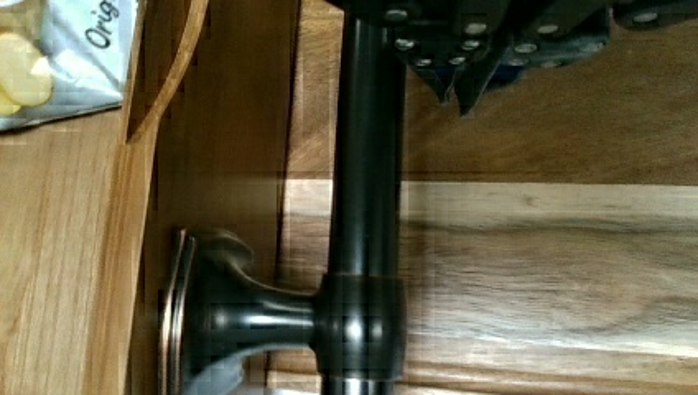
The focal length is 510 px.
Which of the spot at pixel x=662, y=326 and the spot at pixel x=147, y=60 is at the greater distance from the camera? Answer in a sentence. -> Of the spot at pixel x=662, y=326 and the spot at pixel x=147, y=60, the one farther from the camera is the spot at pixel x=662, y=326.
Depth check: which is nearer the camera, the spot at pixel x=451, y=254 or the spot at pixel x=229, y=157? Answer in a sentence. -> Between the spot at pixel x=229, y=157 and the spot at pixel x=451, y=254, the nearer to the camera turns out to be the spot at pixel x=229, y=157.
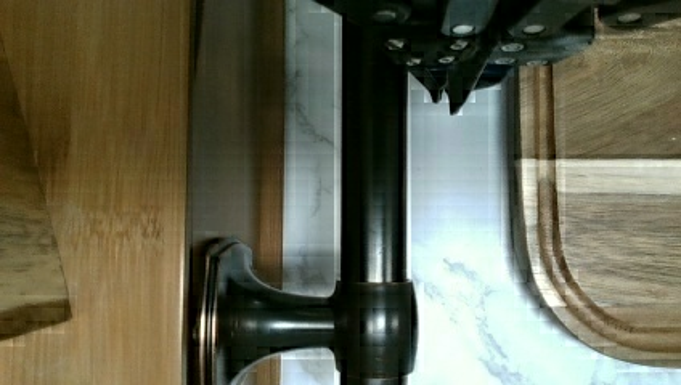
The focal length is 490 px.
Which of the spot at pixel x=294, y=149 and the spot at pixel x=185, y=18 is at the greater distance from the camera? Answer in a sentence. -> Of the spot at pixel x=294, y=149 and the spot at pixel x=185, y=18, the one farther from the camera is the spot at pixel x=294, y=149.
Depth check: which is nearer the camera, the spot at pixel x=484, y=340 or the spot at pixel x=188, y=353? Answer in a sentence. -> Between the spot at pixel x=188, y=353 and the spot at pixel x=484, y=340, the nearer to the camera turns out to be the spot at pixel x=188, y=353.
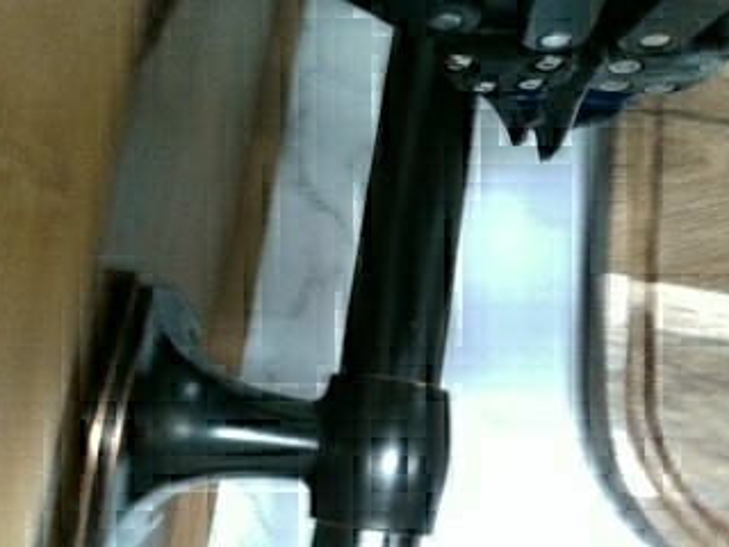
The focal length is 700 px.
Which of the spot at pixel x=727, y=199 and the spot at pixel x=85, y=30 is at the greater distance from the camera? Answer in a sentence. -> Of the spot at pixel x=727, y=199 and the spot at pixel x=85, y=30, the one farther from the camera is the spot at pixel x=727, y=199.
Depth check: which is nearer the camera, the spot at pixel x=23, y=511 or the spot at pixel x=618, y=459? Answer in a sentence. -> Between the spot at pixel x=618, y=459 and the spot at pixel x=23, y=511, the nearer to the camera turns out to be the spot at pixel x=23, y=511.
